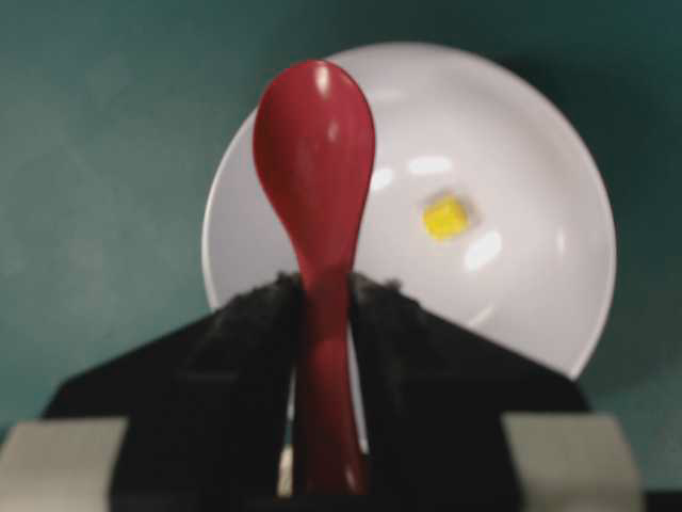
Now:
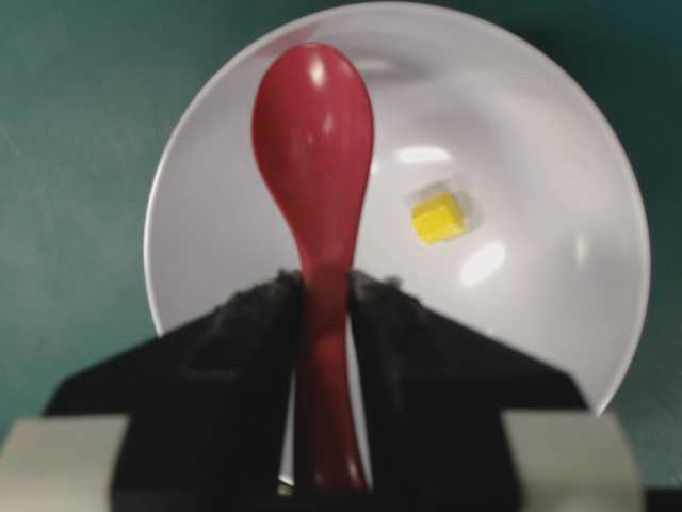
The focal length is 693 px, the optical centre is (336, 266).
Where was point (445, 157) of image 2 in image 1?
[451, 167]
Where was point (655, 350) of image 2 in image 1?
[633, 329]
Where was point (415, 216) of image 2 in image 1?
[425, 217]
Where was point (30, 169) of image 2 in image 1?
[100, 182]
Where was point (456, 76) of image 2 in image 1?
[455, 101]
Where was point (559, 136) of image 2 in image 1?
[540, 149]
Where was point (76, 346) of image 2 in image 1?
[138, 332]
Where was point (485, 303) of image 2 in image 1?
[485, 290]
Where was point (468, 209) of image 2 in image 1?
[470, 211]
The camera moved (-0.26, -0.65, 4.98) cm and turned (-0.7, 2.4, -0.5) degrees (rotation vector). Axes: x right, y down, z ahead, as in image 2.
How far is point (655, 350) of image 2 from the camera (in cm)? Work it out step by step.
Same point in image 1: (633, 329)
Lens distortion: small
Corrected for the turn = (633, 329) rotated by (0.7, -2.4, 0.5) degrees = (598, 322)
Shift in x = 598 - 655 = -57 px
Pixels from centre = 598 - 336 = 262 px
Depth = (focal length * move right - pixels from centre * move ahead) / shift = (693 * (-0.26) - 262 * 4.98) / (-57) = (-180.18 - 1304.76) / (-57) = -1484.94 / (-57) = 26.1 cm
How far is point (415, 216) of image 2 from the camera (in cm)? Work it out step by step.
Same point in image 1: (425, 217)
Lens distortion: small
Corrected for the turn = (425, 217) rotated by (0.7, -2.4, 0.5) degrees = (396, 209)
Shift in x = 396 - 415 = -19 px
Pixels from centre = 396 - 336 = 60 px
Depth = (focal length * move right - pixels from centre * move ahead) / shift = (693 * (-0.26) - 60 * 4.98) / (-19) = (-180.18 - 298.8) / (-19) = -478.98 / (-19) = 25.2 cm
